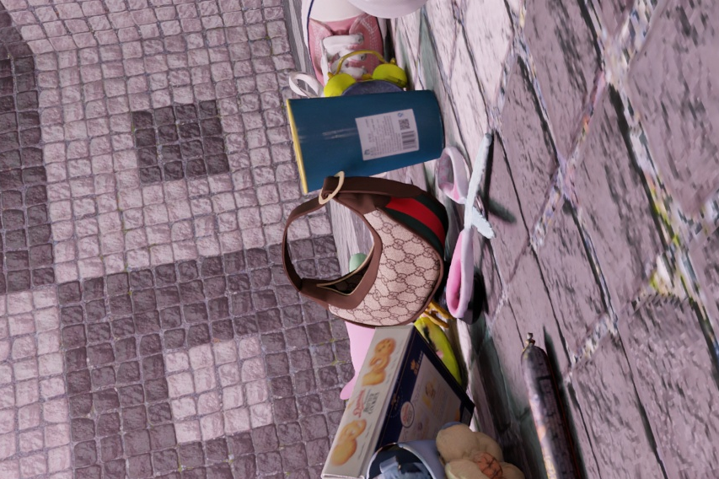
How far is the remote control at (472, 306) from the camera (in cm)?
67.9
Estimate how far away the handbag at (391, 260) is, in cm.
67.1
